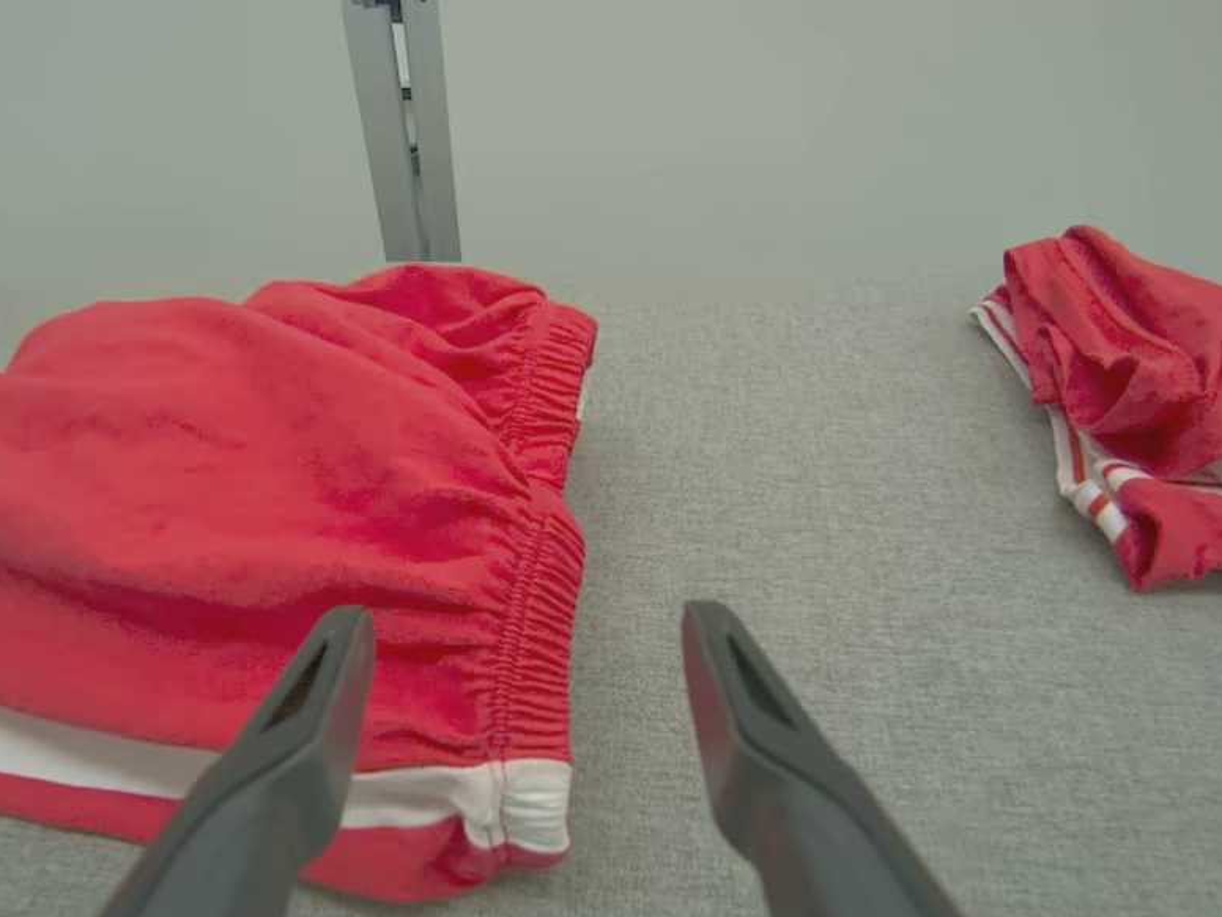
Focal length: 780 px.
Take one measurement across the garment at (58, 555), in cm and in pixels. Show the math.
Physical size ≈ 14.3 cm
Endpoints: (44, 821), (72, 313)
Apparent size = √((72 - 44)² + (821 - 313)²) = 509 px
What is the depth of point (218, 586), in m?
0.162
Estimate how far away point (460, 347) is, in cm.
23.8
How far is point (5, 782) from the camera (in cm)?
19.5
